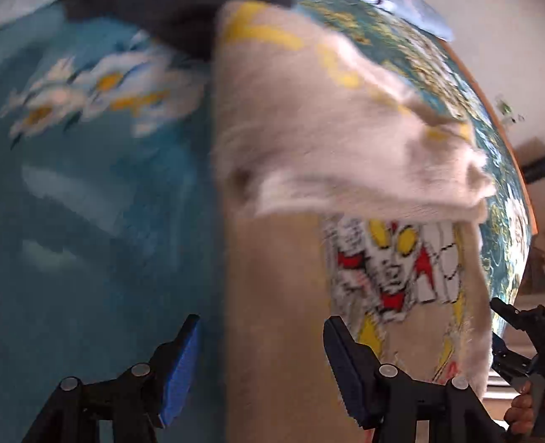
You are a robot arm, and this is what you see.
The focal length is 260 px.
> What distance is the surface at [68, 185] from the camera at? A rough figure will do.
15 centimeters
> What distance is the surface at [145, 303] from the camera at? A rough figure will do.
15 centimeters
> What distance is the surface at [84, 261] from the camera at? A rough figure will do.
14 centimeters
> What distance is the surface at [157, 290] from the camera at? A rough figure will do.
15 centimeters
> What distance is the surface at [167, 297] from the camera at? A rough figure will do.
15 centimeters
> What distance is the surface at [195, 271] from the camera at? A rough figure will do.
16 centimeters
